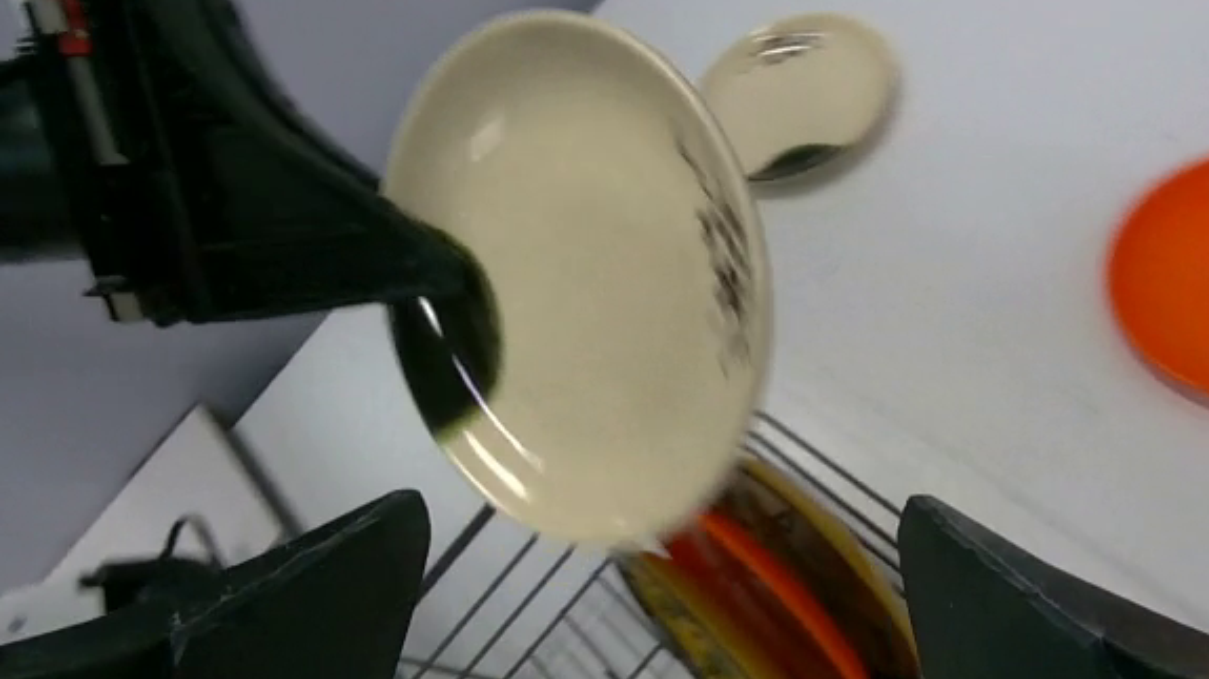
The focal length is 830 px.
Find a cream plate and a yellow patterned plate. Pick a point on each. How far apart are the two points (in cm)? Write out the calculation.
Cream plate: at (554, 141), depth ≈ 24.3 cm
Yellow patterned plate: at (741, 667), depth ≈ 32.0 cm
Gap across the image ≈ 18.9 cm
Depth gap = 32.0 - 24.3 = 7.7 cm
Straight-line distance = √(gap across the image² + depth gap²) = √(18.9² + 7.7²) = 20.4 cm
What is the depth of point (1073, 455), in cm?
42.5
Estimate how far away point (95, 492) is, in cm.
71.5
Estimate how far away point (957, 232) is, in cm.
50.5
